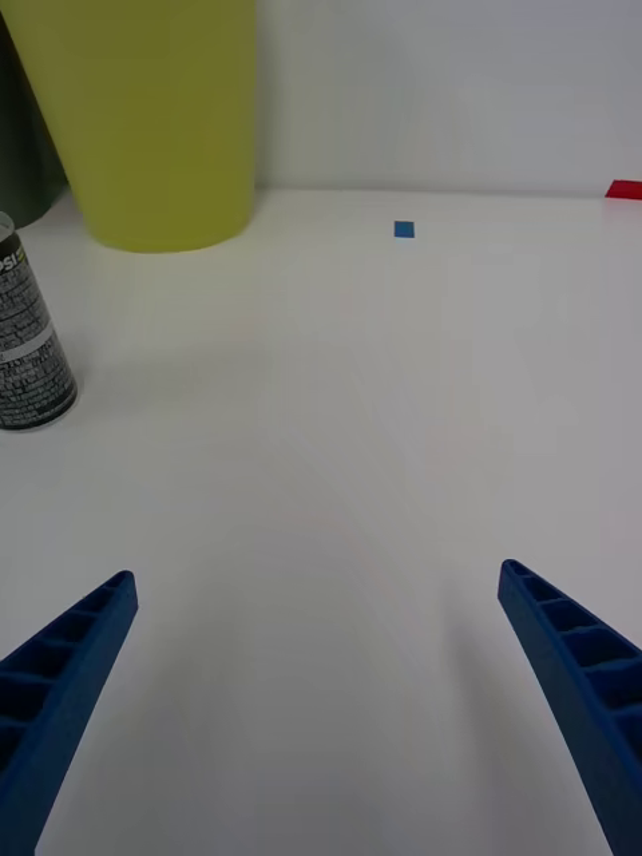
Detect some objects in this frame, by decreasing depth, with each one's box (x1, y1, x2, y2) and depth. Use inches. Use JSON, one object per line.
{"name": "blue square sticker", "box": [395, 221, 415, 238], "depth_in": 19.9}
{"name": "yellow bucket", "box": [0, 0, 255, 251], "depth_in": 14.7}

